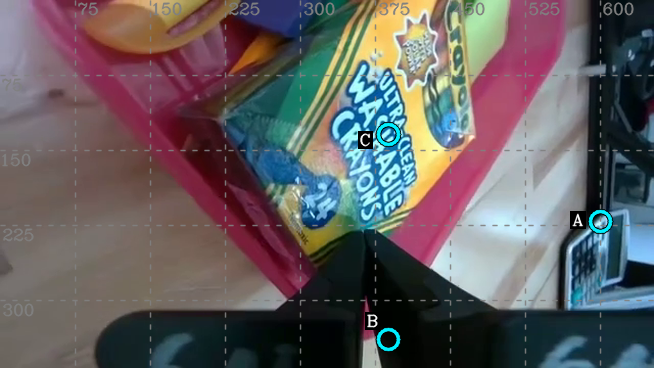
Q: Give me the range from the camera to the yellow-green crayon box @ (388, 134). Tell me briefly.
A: Looks like 10.0cm.
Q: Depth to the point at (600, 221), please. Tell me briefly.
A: 43.5cm from the camera.
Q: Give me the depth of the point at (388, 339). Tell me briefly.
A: Somewhere near 7.6cm.
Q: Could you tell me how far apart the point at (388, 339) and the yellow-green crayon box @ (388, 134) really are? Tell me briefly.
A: I get 5.7cm.
